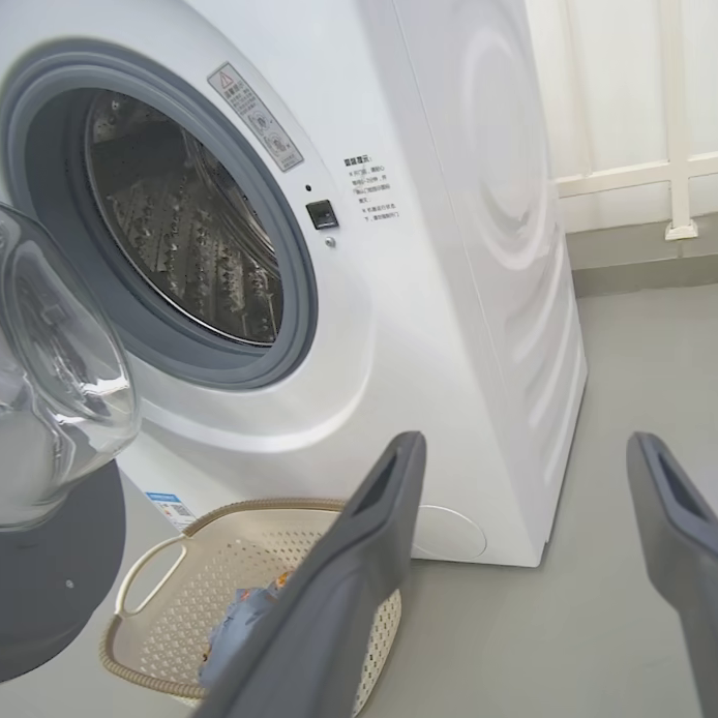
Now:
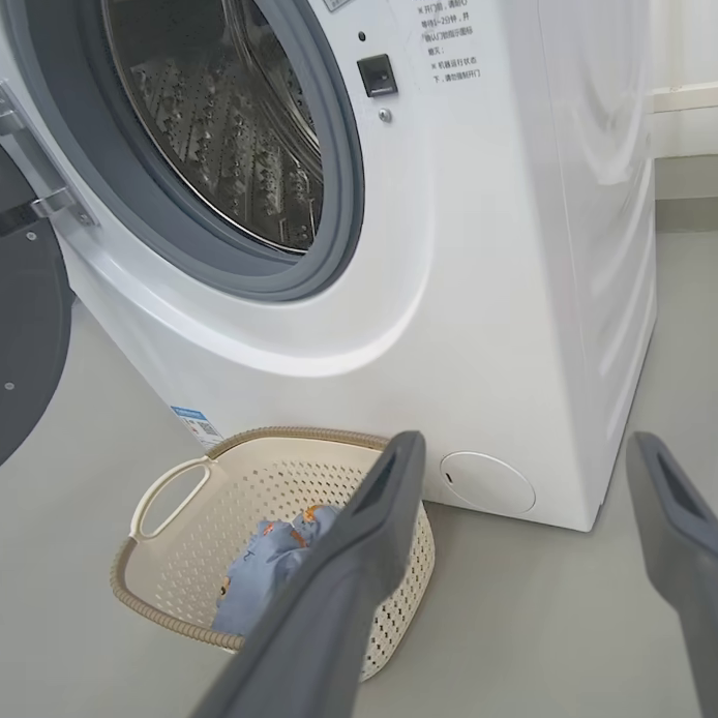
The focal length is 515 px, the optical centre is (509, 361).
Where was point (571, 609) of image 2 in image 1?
[524, 639]
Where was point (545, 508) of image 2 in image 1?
[494, 550]
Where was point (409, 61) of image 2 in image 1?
[345, 206]
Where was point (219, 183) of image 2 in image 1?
[186, 288]
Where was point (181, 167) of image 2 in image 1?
[153, 278]
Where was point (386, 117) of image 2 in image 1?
[331, 243]
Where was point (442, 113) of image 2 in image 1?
[373, 240]
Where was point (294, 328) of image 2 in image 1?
[261, 410]
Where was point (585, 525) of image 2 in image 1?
[533, 561]
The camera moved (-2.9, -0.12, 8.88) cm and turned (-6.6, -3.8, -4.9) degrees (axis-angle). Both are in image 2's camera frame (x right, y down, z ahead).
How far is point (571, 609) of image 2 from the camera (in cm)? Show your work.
Match in image 1: (524, 639)
Lens distortion: small
Corrected for the turn = (524, 639) rotated by (6.6, 3.8, 4.9) degrees = (536, 569)
Shift in y = 569 - 609 = -40 px
Pixels from centre = 569 - 361 = 208 px
Depth = (focal length * move down - pixels from centre * move ahead) / shift = (515 * (-0.12) - 208 * 8.88) / (-40) = (-61.8 - 1847.04) / (-40) = -1908.84 / (-40) = 47.7 cm
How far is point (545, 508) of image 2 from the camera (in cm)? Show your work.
Match in image 1: (494, 550)
Lens distortion: small
Corrected for the turn = (494, 550) rotated by (6.6, 3.8, 4.9) degrees = (515, 485)
Shift in x = 515 - 545 = -30 px
Pixels from centre = 515 - 509 = 6 px
Depth = (focal length * move right - pixels from centre * move ahead) / shift = (515 * (-2.9) - 6 * 8.88) / (-30) = (-1493.5 - 53.28) / (-30) = -1546.78 / (-30) = 51.6 cm
